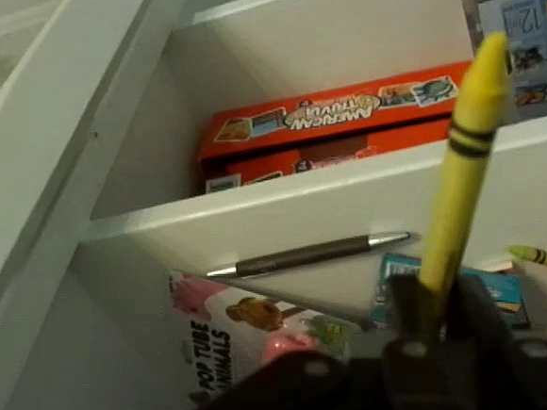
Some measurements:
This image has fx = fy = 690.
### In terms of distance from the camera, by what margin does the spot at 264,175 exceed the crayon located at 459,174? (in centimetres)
About 51.0 cm

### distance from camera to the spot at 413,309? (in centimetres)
About 14.5 cm

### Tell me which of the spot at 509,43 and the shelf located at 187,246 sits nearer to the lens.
The shelf located at 187,246

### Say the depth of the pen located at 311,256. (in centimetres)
About 43.5 cm

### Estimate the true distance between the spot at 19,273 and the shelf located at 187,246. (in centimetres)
About 10.4 cm

